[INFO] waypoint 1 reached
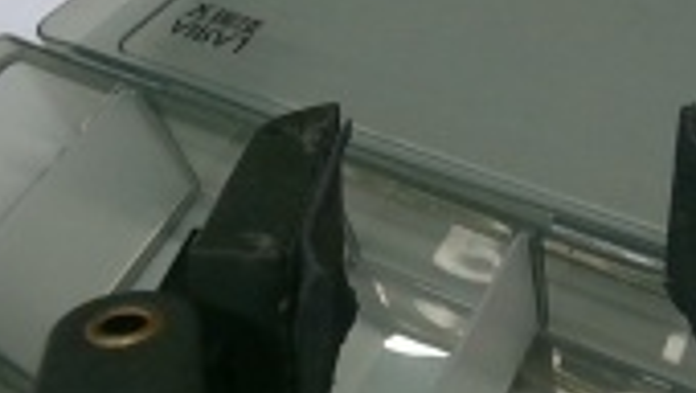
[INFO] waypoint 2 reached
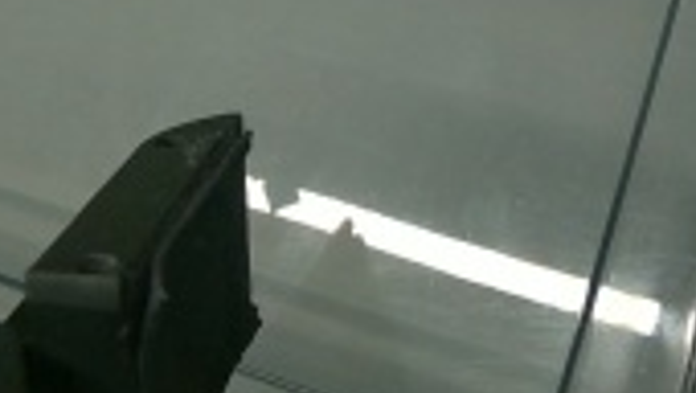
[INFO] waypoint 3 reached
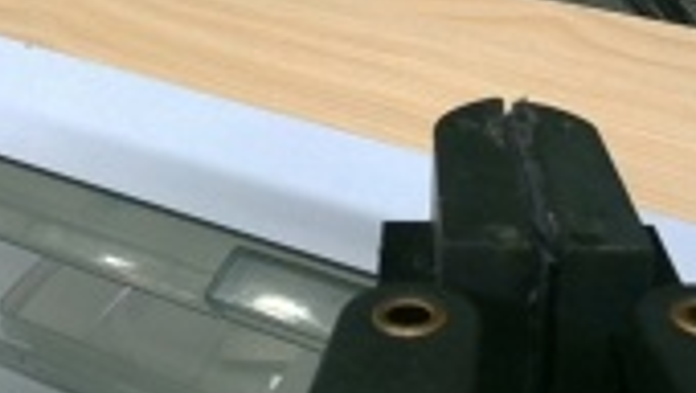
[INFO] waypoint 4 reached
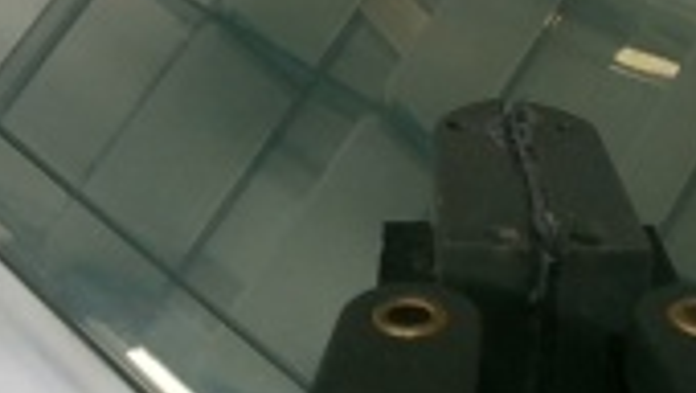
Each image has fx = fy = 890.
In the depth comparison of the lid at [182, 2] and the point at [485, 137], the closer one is the point at [485, 137].
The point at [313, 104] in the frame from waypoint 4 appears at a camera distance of 8.9 inches.
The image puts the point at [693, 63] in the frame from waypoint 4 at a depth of 5.8 inches.
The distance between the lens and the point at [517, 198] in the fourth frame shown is 3.5 inches.
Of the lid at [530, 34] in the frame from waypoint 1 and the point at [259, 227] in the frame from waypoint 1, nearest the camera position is the point at [259, 227] in the frame from waypoint 1.
